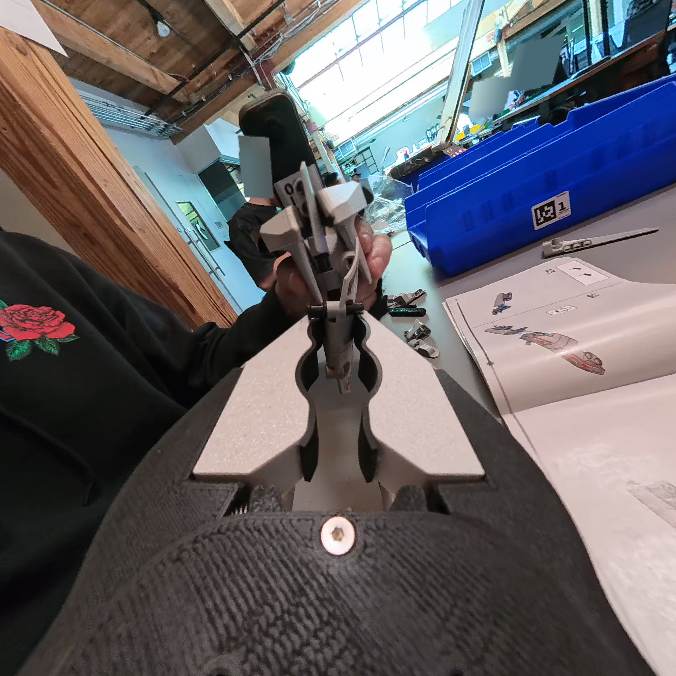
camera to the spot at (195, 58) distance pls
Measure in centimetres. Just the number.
380.3

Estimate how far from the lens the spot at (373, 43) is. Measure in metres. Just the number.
4.670

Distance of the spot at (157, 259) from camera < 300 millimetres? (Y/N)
N.

